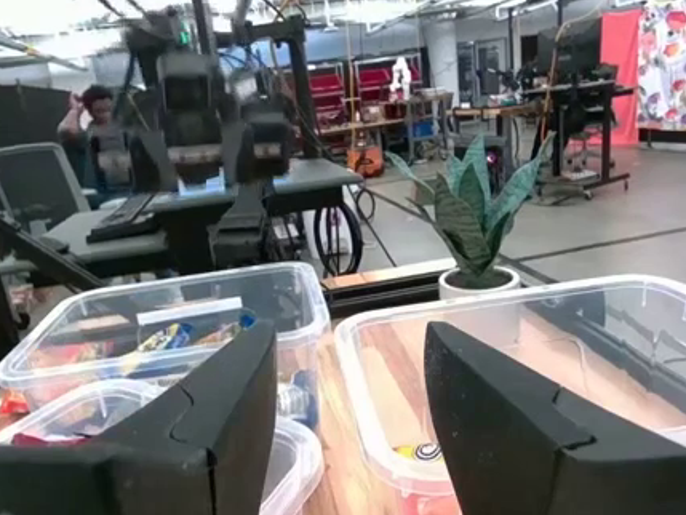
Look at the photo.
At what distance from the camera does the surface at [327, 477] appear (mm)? 439 mm.
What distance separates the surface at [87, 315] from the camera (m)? 0.506 m.
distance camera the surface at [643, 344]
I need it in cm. 41.1 cm.
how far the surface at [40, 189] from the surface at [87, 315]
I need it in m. 2.318 m.
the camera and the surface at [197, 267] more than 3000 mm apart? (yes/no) No.
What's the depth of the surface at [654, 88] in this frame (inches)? 229.9 in.
